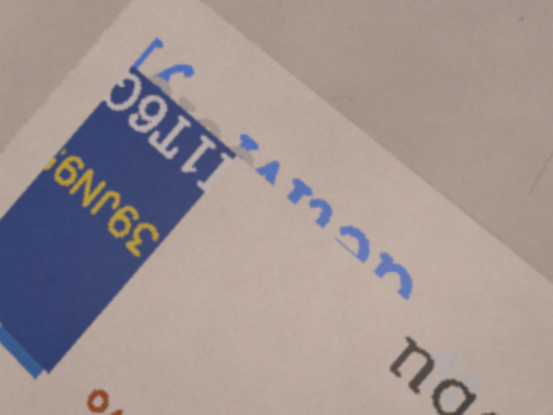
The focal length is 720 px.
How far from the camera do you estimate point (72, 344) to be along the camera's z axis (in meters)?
0.130

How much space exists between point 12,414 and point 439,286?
0.079 meters

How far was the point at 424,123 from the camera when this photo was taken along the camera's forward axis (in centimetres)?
20.1

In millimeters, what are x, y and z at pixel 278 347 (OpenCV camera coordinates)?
(0, 24, 125)

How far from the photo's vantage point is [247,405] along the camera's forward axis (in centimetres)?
12.5

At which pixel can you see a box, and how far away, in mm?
(230, 306), 127 mm

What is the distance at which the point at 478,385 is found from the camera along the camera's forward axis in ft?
0.392

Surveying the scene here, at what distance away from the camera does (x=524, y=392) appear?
11.8cm

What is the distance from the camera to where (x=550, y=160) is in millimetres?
195

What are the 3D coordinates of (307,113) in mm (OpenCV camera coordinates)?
(5, -17, 128)

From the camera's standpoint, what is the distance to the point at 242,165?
0.129 meters

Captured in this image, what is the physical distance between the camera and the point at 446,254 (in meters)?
0.122
